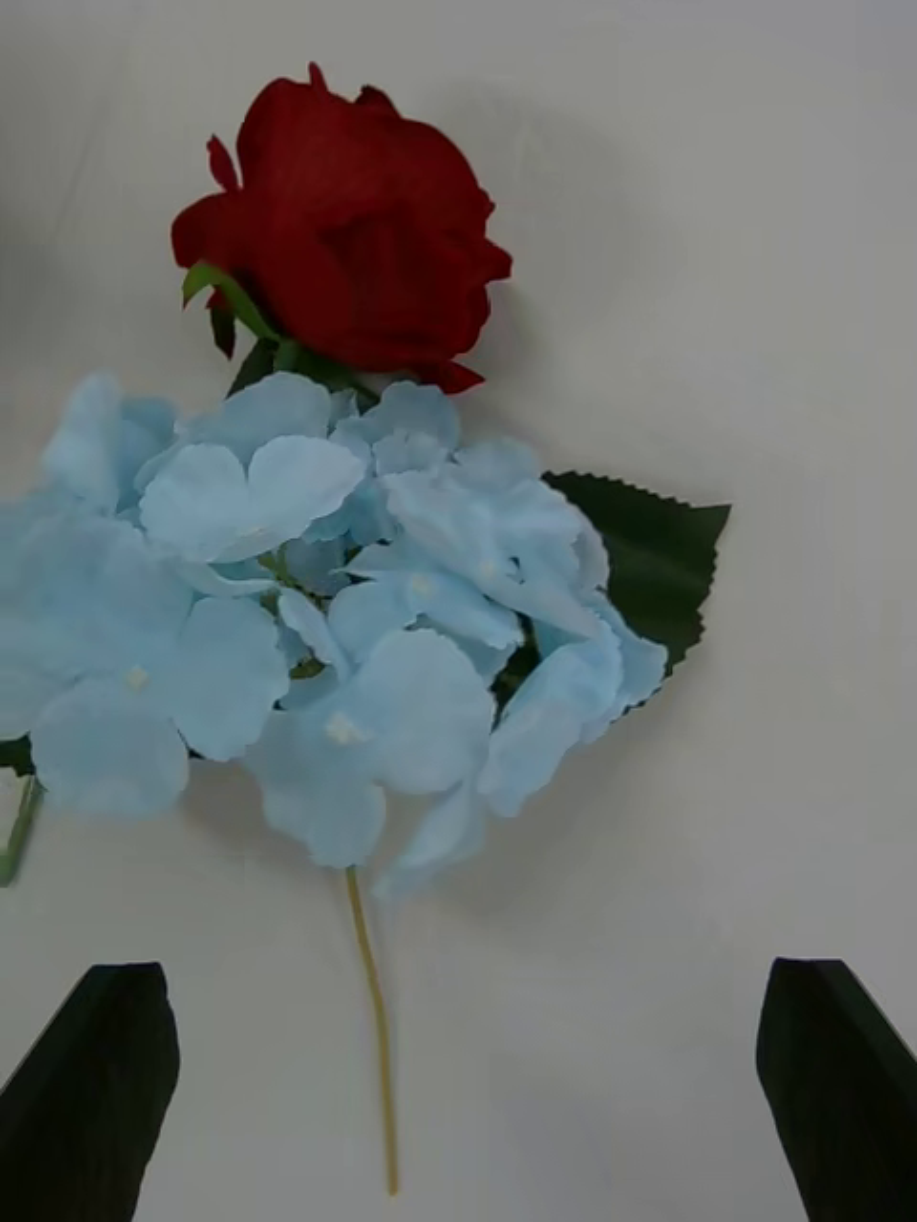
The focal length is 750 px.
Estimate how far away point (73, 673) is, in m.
0.157
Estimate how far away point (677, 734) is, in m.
0.235
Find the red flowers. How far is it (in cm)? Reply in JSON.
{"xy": [354, 218], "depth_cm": 17.8}
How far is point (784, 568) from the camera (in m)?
0.222
